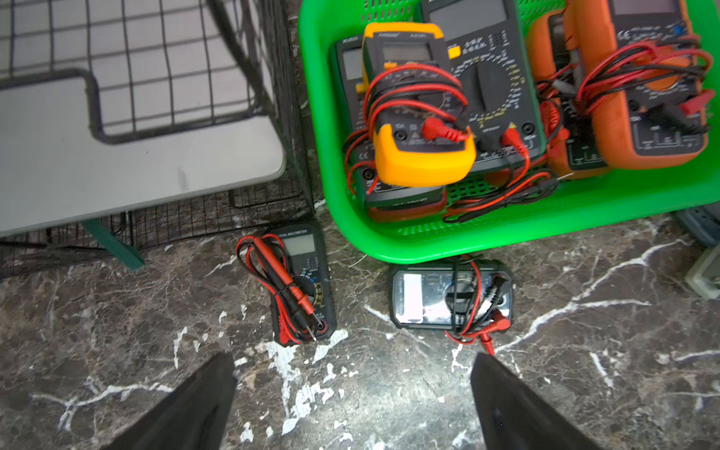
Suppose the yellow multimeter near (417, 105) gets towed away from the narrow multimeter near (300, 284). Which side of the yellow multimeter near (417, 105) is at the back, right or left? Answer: left
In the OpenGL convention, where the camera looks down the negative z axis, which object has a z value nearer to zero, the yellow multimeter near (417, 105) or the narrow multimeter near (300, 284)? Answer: the yellow multimeter
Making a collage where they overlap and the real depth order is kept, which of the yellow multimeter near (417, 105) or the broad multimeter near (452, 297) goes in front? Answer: the yellow multimeter
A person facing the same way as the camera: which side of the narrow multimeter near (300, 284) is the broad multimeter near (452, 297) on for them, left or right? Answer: right
